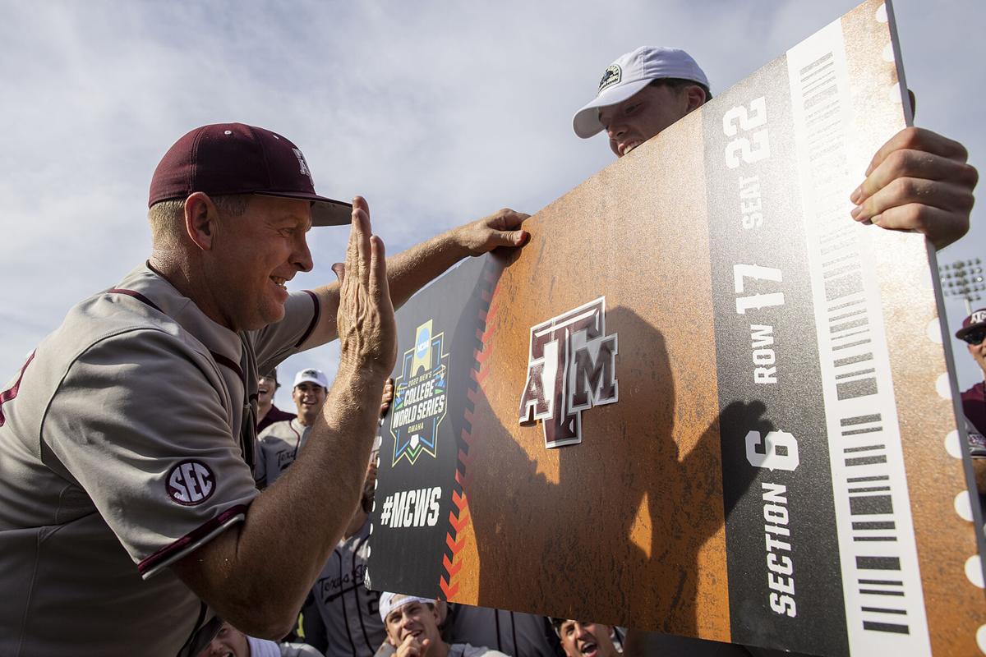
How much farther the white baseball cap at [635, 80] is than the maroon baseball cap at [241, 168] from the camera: 26.5 cm.
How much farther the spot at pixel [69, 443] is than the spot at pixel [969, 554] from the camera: 27.3 cm.
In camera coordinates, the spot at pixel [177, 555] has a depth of 90.6 cm.
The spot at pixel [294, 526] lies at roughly 93.6 cm from the camera.
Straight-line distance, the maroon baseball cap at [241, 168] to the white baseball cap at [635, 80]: 64.7 cm.
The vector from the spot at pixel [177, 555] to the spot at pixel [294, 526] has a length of 11.5 cm.
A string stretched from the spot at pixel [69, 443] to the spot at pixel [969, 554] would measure 85.5 cm.
